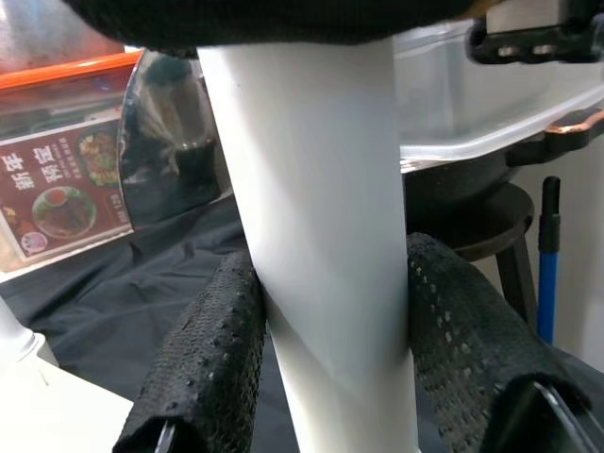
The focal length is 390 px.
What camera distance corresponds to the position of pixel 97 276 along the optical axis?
0.47 metres

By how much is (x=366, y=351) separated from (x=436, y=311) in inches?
0.73

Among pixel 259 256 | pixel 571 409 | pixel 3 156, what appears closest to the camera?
pixel 571 409

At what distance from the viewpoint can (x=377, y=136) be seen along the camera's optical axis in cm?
6.9

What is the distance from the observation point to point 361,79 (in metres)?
0.06

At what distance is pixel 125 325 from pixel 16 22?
0.52 metres

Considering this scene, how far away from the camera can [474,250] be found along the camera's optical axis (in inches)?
17.95

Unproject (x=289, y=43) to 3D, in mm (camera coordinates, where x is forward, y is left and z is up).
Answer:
(60, 3, 29)

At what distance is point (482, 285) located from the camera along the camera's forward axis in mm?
70

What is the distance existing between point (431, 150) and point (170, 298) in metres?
0.29

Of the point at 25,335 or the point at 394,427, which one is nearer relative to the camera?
the point at 394,427

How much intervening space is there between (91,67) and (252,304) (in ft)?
2.21

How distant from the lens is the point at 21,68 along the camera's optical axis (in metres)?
0.58

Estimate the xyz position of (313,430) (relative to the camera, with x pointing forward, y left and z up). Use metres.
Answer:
(0.096, -0.002, -0.051)

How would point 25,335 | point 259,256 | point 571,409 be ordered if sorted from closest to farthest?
point 571,409 → point 259,256 → point 25,335

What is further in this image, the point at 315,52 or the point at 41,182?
the point at 41,182

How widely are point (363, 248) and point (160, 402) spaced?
42mm

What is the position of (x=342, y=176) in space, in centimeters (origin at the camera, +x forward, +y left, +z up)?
(6.8, -0.6, 0.9)

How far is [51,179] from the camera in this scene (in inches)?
23.65

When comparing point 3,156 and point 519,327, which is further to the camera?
point 3,156

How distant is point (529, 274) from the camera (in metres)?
0.57

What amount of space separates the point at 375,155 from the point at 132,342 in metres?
0.33

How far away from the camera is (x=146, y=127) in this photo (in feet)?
2.15
